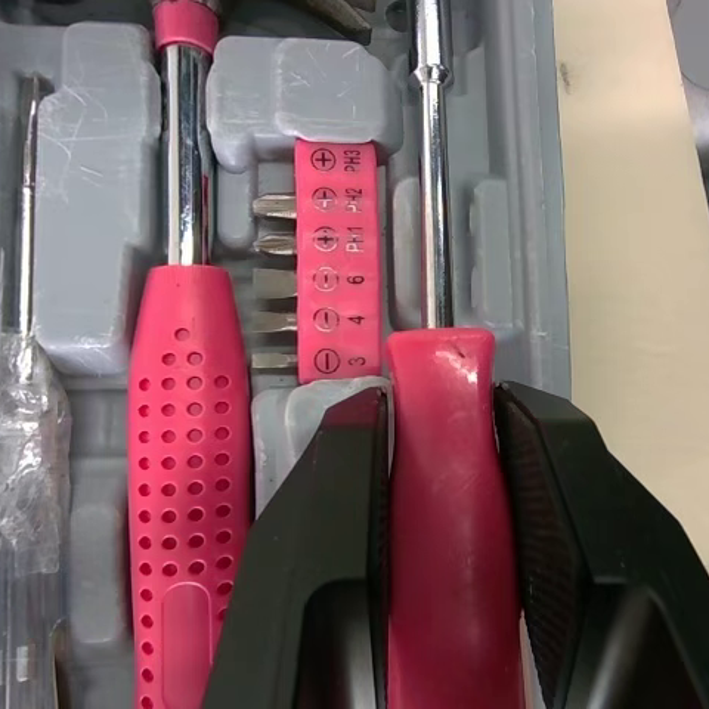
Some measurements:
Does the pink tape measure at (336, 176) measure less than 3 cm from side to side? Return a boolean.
true

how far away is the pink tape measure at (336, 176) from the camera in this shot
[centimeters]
11.4 cm

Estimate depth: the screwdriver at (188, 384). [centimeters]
10.5 cm

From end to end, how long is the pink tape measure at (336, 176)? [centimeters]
4.6 cm

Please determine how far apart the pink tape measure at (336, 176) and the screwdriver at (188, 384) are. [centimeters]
4.9 cm

